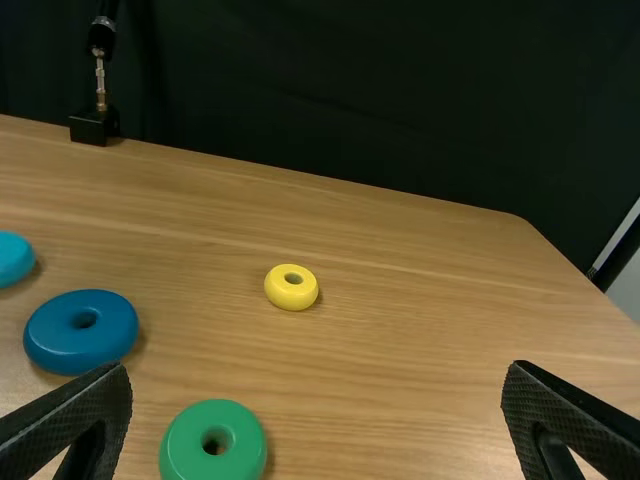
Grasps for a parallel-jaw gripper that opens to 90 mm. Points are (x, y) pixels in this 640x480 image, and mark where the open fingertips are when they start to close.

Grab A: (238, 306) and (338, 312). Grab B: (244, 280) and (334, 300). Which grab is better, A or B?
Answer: B

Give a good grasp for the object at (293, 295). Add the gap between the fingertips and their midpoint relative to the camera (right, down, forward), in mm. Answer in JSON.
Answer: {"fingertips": [[252, 283], [326, 302]], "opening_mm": 69, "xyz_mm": [-22, 47, 354]}

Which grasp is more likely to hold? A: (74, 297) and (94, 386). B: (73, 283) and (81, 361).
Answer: A

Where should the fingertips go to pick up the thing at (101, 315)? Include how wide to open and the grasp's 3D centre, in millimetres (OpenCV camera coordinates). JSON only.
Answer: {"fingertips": [[4, 352], [153, 323]], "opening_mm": 89, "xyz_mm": [-157, 65, 264]}

